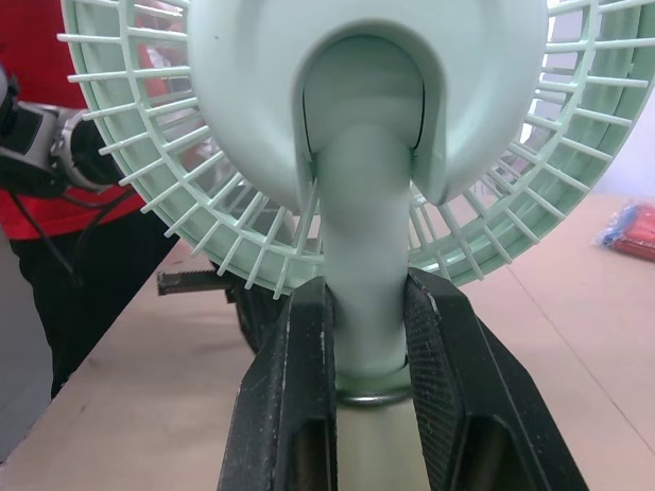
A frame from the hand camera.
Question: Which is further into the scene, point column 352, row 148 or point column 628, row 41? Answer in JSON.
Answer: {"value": "point column 628, row 41"}

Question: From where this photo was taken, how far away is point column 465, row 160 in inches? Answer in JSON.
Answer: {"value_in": 2.6}

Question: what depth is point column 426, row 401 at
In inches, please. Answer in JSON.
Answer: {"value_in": 2.9}

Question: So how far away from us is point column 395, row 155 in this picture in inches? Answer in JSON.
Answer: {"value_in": 2.8}

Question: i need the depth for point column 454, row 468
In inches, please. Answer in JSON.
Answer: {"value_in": 2.4}

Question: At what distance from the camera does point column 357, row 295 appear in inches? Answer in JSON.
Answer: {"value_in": 3.4}

